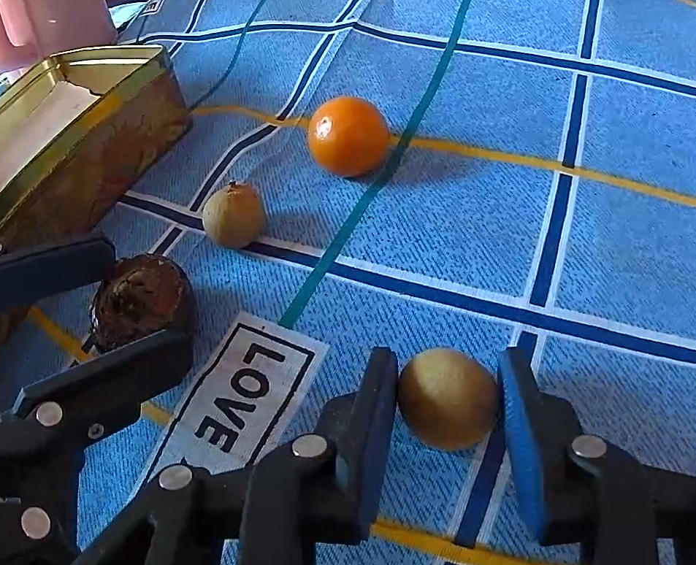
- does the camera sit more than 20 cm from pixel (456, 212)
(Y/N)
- N
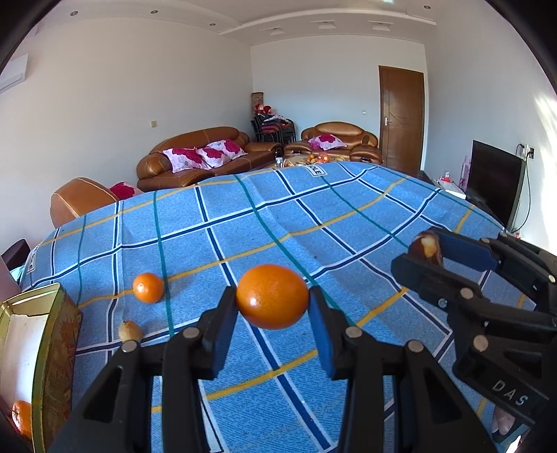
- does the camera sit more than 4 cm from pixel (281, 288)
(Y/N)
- Y
